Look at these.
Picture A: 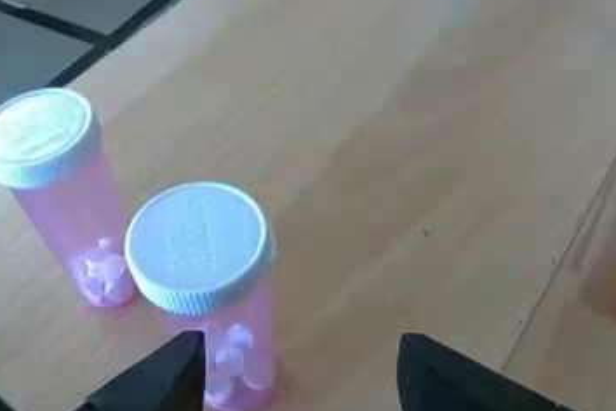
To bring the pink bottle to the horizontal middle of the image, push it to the right.
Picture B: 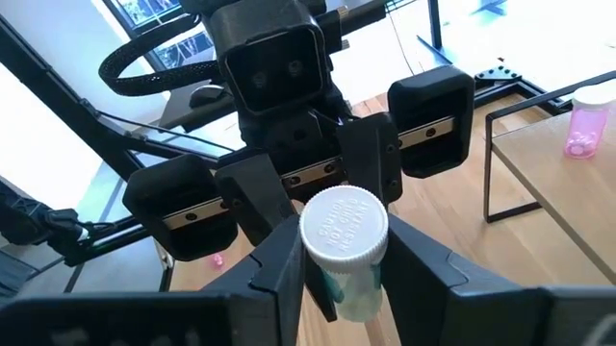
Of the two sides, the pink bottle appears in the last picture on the right.
